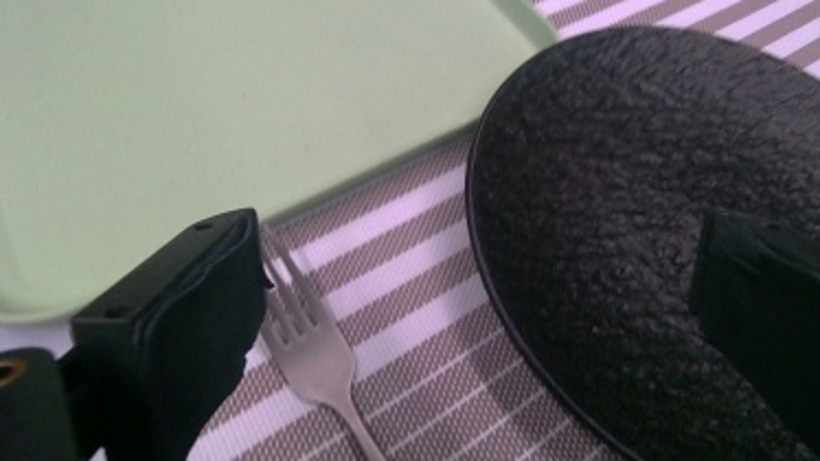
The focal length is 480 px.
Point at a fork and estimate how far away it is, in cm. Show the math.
Pixel: (310, 356)
Edges: (279, 365), (341, 333)
Apparent size = √((341 - 279)² + (365 - 333)²) = 70 px
True size ≈ 2.4 cm
Distance = focal length · true size / apparent size = 480 · 2.4 / 70 = 16.5 cm
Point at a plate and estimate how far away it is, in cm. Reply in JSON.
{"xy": [672, 231], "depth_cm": 19.7}
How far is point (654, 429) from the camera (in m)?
0.149
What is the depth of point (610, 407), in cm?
15.1
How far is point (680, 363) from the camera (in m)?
0.168
